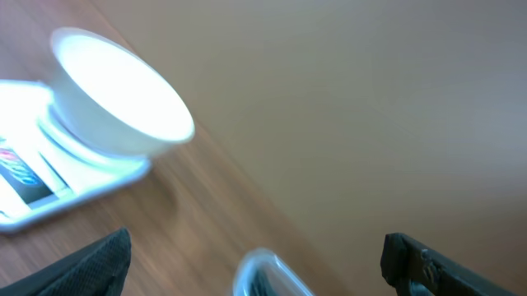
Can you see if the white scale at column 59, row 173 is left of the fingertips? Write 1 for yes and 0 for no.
1
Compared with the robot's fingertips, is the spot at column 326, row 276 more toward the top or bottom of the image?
bottom
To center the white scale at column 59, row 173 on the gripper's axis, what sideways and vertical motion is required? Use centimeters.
19.7 centimeters to the left, 5.9 centimeters down
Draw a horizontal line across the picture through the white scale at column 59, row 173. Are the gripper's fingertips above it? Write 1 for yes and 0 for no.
0
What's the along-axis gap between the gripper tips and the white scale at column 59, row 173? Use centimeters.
15.1 centimeters
